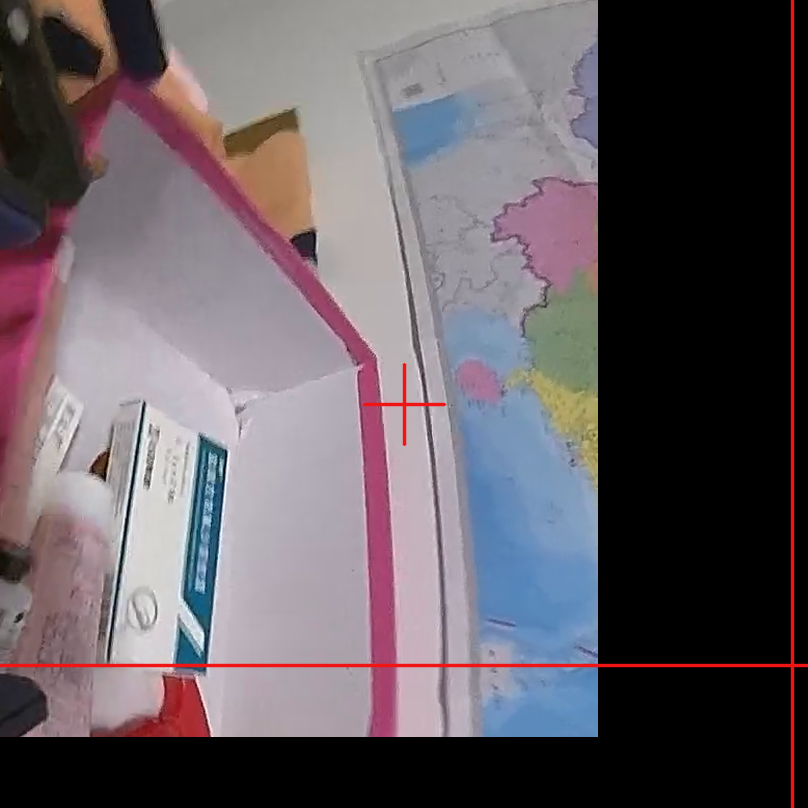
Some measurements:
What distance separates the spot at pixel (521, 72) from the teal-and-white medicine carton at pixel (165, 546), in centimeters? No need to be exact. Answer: 58 centimetres
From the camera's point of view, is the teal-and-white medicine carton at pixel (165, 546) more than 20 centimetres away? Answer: Yes
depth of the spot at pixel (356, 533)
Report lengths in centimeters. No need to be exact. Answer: Approximately 34 centimetres.
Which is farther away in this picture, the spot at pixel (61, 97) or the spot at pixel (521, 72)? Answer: That would be the spot at pixel (521, 72).
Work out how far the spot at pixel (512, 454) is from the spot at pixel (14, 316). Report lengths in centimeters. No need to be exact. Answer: The distance is about 31 centimetres.
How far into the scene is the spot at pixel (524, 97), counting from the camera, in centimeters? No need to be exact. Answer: Somewhere near 56 centimetres.
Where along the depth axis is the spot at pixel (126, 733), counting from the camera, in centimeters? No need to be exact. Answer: About 24 centimetres.
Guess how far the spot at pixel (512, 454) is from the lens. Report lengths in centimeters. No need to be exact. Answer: That's 38 centimetres.
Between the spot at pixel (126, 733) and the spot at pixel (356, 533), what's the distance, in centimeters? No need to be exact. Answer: About 16 centimetres apart.
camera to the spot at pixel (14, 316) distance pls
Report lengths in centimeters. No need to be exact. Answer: 16 centimetres from the camera.
